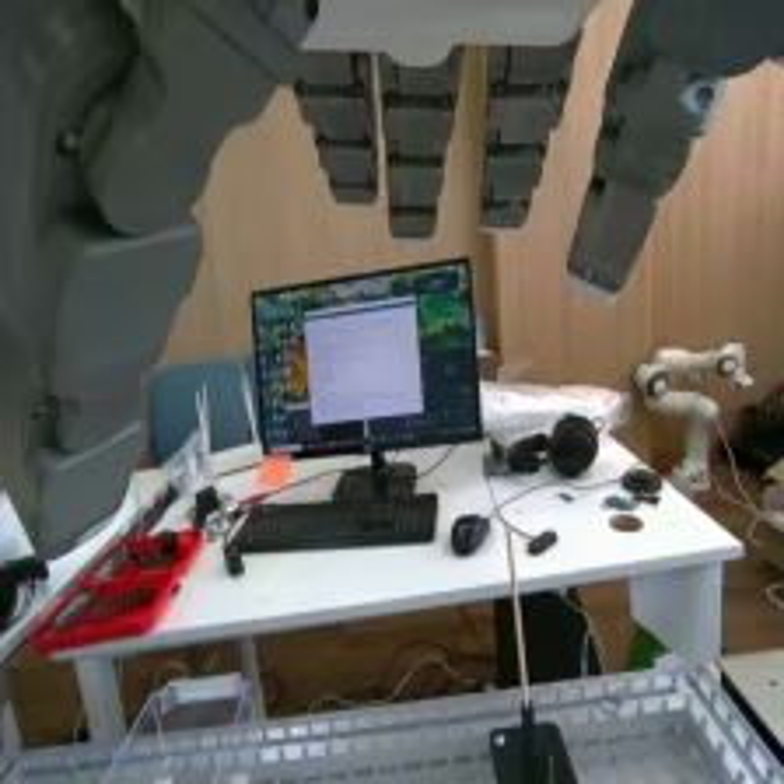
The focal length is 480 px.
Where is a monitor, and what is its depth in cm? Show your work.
Location: (376, 362)
Edges: (256, 371), (473, 356)
Apparent size = √((473 - 256)² + (371 - 356)²) = 218 px
Physical size ≈ 53.2 cm
Distance from the camera = focal length · physical size / apparent size = 480 · 53.2 / 218 = 117.1 cm
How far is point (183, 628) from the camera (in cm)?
81.3
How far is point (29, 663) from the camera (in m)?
2.005
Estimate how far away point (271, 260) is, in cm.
276.2
